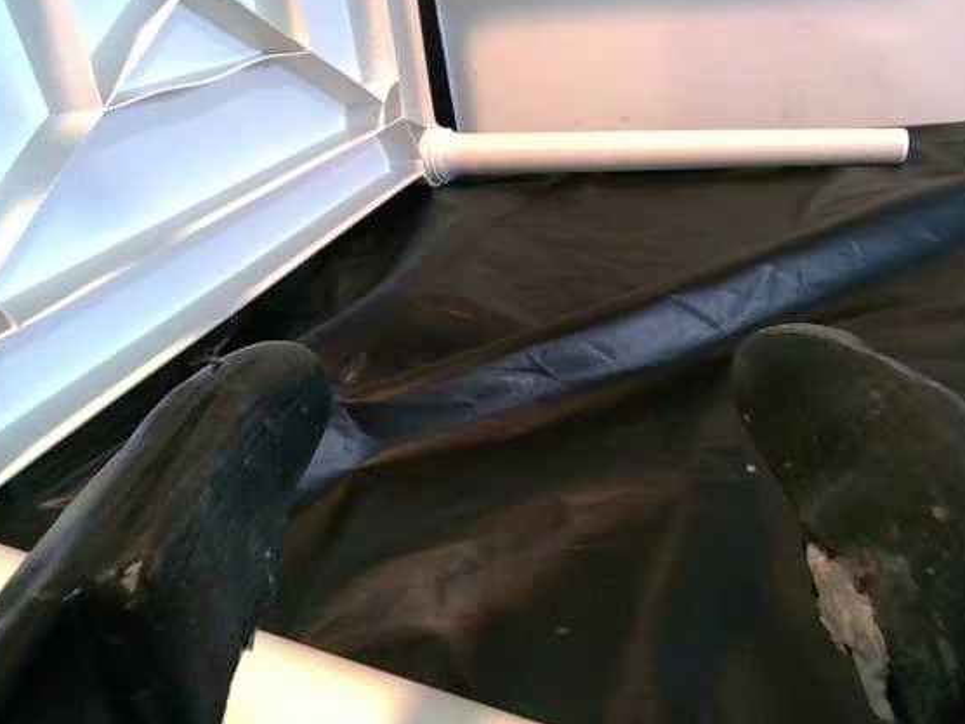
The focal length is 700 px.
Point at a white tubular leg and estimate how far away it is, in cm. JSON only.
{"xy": [452, 155], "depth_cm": 62.6}
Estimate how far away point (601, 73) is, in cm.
74.5
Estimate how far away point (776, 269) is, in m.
0.367
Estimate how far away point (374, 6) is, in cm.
55.1
